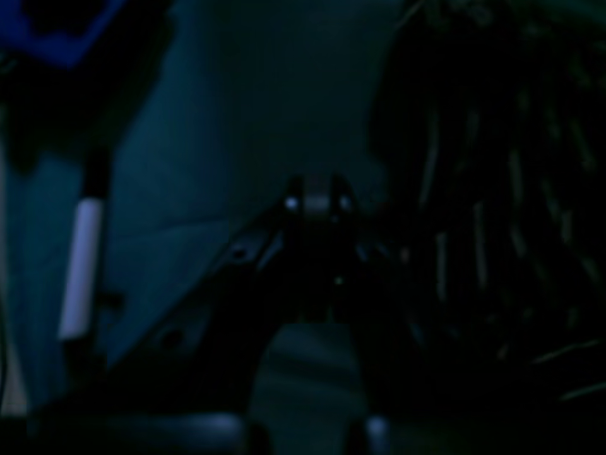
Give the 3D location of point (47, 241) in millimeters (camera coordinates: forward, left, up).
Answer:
(261, 190, -11)

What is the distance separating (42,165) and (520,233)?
14.54 inches

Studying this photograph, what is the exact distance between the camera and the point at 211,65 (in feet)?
0.948

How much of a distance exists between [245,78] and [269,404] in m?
0.251

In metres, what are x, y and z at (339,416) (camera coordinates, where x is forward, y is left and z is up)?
(0.234, -0.026, -0.130)

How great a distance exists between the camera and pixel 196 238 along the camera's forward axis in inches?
10.26

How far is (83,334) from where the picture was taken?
24.3cm

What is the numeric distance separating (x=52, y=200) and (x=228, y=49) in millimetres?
184

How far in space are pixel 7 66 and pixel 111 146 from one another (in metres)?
0.090

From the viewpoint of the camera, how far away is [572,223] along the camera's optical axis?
255mm

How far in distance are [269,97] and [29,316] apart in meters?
0.240

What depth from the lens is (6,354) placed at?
245 millimetres

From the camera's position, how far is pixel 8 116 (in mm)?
284

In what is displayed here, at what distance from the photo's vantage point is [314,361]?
0.795 ft

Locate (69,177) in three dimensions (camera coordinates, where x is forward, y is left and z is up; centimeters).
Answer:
(27.1, 18.0, 3.8)

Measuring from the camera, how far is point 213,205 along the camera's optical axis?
26.5 cm

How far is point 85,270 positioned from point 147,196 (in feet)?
0.221

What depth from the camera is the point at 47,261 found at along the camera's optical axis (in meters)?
0.258
